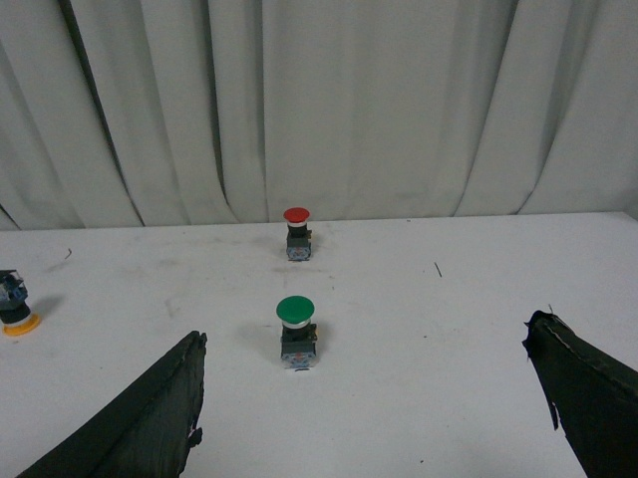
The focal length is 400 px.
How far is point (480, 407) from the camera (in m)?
0.378
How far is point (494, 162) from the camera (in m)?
0.632
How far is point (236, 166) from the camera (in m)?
0.633
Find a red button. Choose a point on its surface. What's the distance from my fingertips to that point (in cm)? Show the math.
Where the fingertips would meet: at (350, 332), depth ≈ 10.0 cm
Red button: at (295, 214), depth ≈ 57.4 cm
Ahead = object depth − fingertip depth = 57.4 − 10.0 = 47.4 cm
Right of the fingertips ≈ -4.2 cm
Down from the fingertips ≈ -6.5 cm
Distance = √(ahead² + right² + down²) = √(47.4² + (-4.2)² + (-6.5)²) = 48.0 cm
